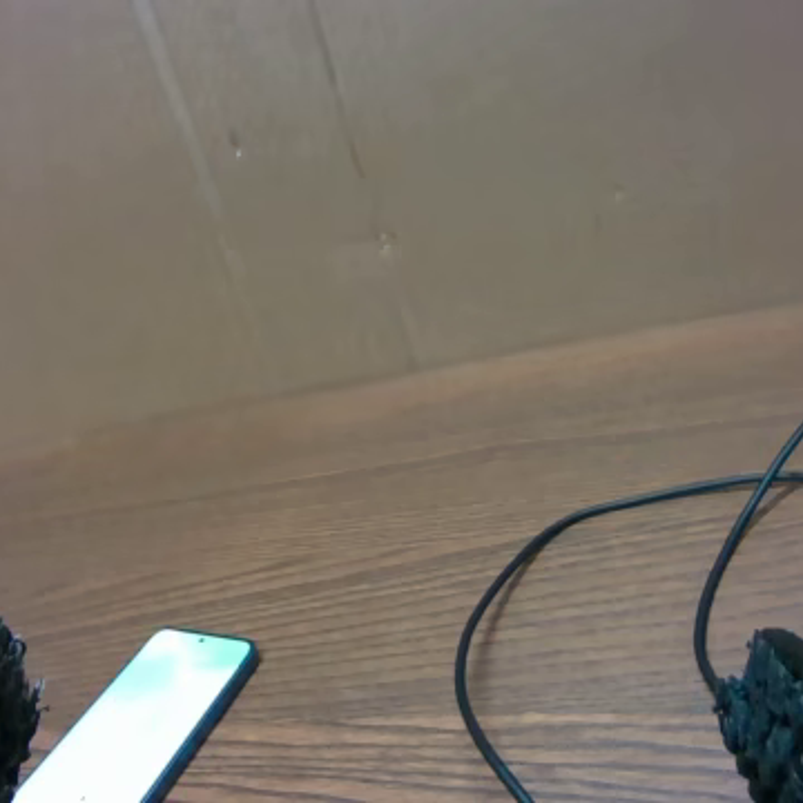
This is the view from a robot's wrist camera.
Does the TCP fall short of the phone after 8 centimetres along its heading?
Yes.
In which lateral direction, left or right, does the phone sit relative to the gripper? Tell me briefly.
Left, as far as I can tell.
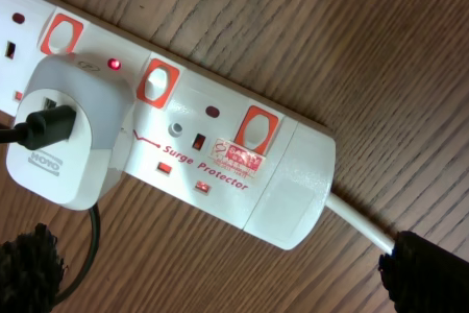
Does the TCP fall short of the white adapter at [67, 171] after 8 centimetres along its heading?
No.
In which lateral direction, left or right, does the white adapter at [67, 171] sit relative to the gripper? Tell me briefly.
Left, as far as I can tell.
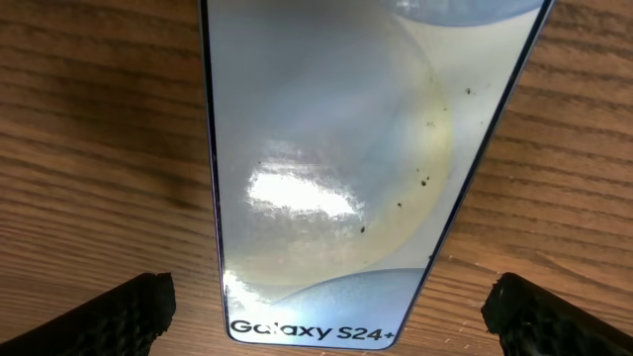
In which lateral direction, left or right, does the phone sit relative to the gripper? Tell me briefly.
Right, as far as I can tell.
